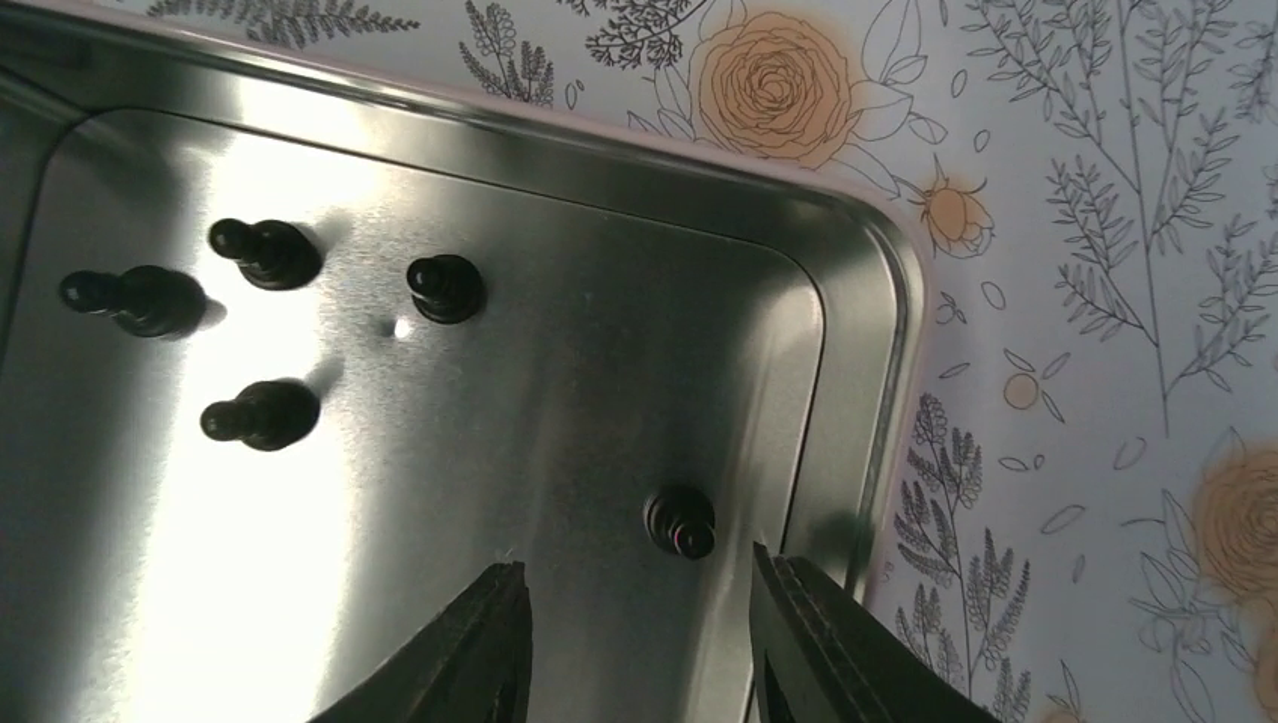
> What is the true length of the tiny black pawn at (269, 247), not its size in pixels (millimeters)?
I'd guess 22mm.
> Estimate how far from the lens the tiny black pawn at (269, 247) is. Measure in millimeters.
The depth is 135mm.
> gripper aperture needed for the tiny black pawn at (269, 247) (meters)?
roughly 0.014m
